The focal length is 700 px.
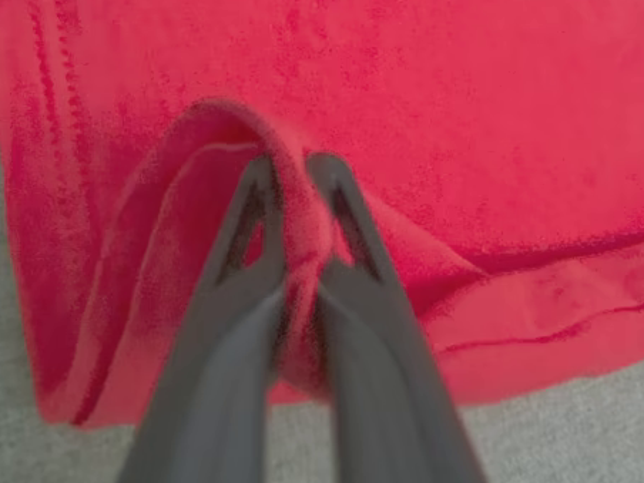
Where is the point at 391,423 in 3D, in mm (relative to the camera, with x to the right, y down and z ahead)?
(6, 17, 68)

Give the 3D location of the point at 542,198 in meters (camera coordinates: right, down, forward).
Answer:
(0.061, -0.012, 0.193)

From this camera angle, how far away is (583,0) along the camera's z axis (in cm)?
20.0

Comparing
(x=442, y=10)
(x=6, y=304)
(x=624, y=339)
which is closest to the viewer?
(x=6, y=304)

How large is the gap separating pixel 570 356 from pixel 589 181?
50 millimetres

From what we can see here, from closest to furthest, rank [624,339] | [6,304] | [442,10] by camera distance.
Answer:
[6,304], [442,10], [624,339]

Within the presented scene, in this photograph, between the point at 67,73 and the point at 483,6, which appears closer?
the point at 67,73

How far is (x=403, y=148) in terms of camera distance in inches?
6.74

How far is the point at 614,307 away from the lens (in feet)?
0.630

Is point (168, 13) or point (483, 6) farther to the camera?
point (483, 6)

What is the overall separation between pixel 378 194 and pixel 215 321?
97mm

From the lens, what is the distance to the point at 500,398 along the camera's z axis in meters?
0.185

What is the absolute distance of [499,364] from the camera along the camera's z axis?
176mm

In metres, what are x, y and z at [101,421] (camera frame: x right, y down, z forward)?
(-0.041, 0.034, 0.138)

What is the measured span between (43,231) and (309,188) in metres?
0.067

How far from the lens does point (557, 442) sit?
199mm

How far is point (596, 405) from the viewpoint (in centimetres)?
20.5

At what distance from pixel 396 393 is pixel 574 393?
0.484 feet

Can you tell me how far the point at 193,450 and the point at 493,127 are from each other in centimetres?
14.1

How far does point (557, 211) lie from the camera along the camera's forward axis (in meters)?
0.196

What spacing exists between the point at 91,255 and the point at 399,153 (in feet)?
0.249

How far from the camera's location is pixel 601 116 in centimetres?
20.4
